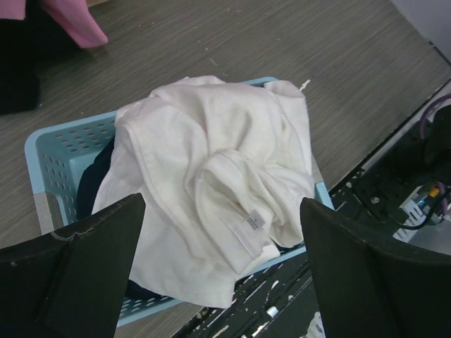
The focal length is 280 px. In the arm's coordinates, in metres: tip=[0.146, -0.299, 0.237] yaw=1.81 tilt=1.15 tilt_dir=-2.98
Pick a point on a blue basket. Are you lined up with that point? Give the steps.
Blue basket: at (60, 151)
Spot straight below the gripper: (206, 214)
Error right in the picture ≈ -0.161 m
Error up in the picture ≈ 0.079 m
Picture right, in the arm's axes = (cos(yaw), sin(yaw)) = (cos(1.81), sin(1.81)) = (-0.237, 0.972)
Picture up, in the arm's axes = (-sin(yaw), cos(yaw)) = (-0.972, -0.237)
Move = error right × picture right + error up × picture up = -0.161 × (-0.237, 0.972) + 0.079 × (-0.972, -0.237) = (-0.039, -0.175) m
Target = tip + move = (0.146, -0.299) + (-0.039, -0.175) = (0.107, -0.474) m
Distance to move = √((-0.039)² + (-0.175)²) = 0.179 m
Lined up (within 0.02 m)? 0.179 ≥ 0.02, so no
